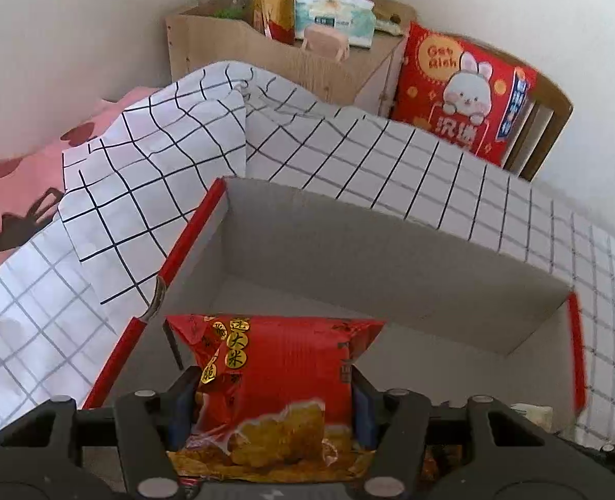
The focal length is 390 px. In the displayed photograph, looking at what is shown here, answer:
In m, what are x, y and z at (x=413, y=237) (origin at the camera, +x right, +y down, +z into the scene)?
(0.073, -0.009, 0.260)

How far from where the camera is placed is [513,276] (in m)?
0.253

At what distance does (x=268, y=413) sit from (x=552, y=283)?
0.233m

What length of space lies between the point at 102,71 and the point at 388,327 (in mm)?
531

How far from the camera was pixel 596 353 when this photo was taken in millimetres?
329

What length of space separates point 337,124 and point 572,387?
1.365 feet

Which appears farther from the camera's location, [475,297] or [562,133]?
[562,133]

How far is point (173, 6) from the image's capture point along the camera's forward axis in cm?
54.7

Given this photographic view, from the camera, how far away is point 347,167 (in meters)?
0.456

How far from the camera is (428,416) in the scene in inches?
3.38

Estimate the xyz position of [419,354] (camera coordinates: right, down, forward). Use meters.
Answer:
(0.095, 0.085, 0.306)

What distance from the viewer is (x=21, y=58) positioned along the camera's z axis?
1.129 ft

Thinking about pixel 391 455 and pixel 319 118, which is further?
pixel 319 118

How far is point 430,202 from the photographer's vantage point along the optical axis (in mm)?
434

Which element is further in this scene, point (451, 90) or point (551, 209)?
point (451, 90)

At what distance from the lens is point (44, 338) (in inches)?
10.32

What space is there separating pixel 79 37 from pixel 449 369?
0.600m
